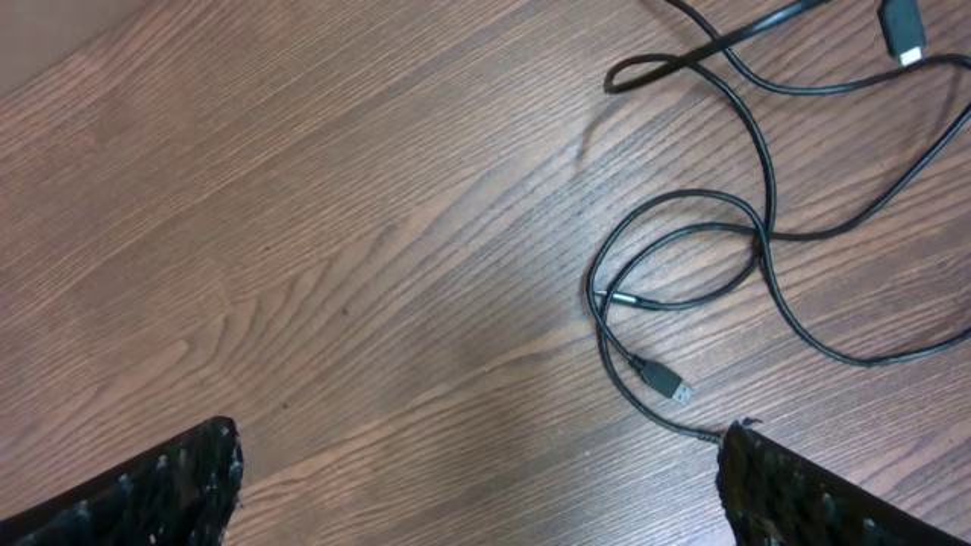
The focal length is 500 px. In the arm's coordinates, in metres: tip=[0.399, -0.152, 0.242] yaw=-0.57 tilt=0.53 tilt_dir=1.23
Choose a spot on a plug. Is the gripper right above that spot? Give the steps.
Plug: at (905, 53)
Spot straight below the gripper: (533, 345)
Gap right in the image ≈ 0.237 m
Gap up in the image ≈ 0.191 m
Image right, in the arm's axes = (cos(yaw), sin(yaw)) = (cos(-0.57), sin(-0.57)) = (0.842, -0.540)
Image up, in the arm's axes = (-sin(yaw), cos(yaw)) = (0.540, 0.842)
Move = gap right · image right + gap up · image up = 0.237 · (0.842, -0.540) + 0.191 · (0.540, 0.842) = (0.303, 0.033) m
Goal = tip + move = (0.399, -0.152) + (0.303, 0.033) = (0.702, -0.119) m
Length of the move = √(0.303² + 0.033²) = 0.305 m
Lined up (within 0.02 m)? 0.305 ≥ 0.02, so no
